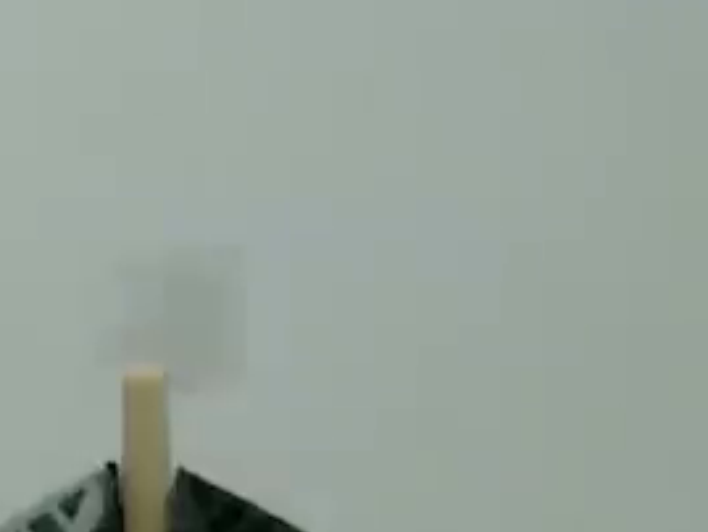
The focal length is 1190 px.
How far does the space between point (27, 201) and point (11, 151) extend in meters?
0.019

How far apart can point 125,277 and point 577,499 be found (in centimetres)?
22.2

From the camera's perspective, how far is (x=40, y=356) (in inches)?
17.25

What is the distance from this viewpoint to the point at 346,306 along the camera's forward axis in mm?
479

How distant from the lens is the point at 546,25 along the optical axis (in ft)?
1.598

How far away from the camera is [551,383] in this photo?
516mm

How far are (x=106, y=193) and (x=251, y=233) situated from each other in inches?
2.31

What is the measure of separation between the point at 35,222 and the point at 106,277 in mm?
34

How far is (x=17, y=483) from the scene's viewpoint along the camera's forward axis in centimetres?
44.2

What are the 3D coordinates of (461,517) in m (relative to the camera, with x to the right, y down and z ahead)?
(0.045, 0.106, 0.512)

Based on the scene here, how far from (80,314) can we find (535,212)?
19.0 cm

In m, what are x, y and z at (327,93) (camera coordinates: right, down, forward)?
(-0.010, -0.066, 0.462)

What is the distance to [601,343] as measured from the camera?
0.520 m

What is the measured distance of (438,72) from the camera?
0.475m

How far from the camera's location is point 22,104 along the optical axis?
42.0cm

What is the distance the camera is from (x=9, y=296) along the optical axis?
430 millimetres

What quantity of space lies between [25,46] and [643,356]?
0.948ft

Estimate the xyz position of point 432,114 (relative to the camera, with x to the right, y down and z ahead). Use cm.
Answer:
(3.1, -6.0, 47.7)
